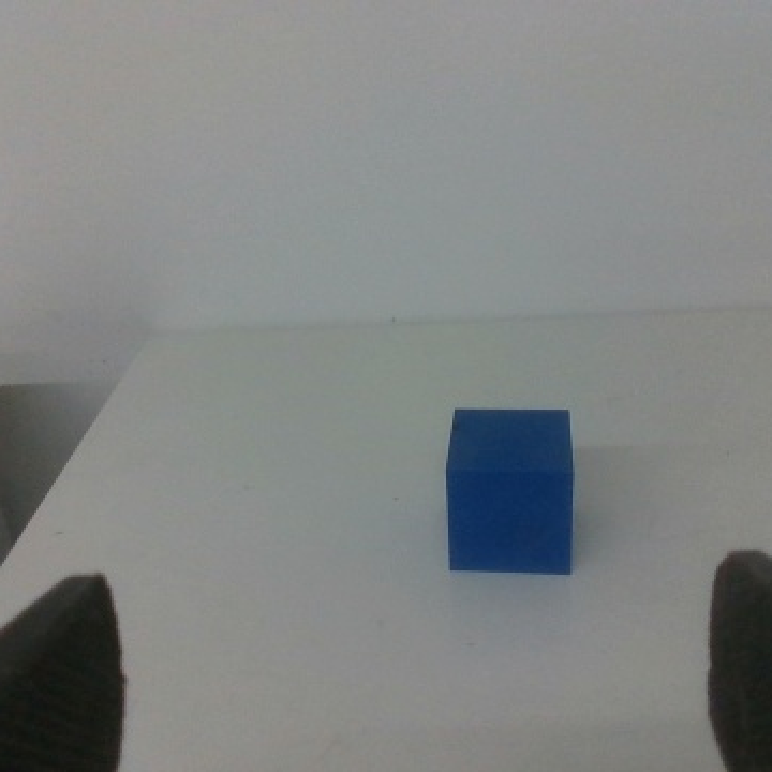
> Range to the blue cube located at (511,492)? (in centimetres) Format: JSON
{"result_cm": 38.9}
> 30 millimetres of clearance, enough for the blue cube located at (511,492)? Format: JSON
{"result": false}
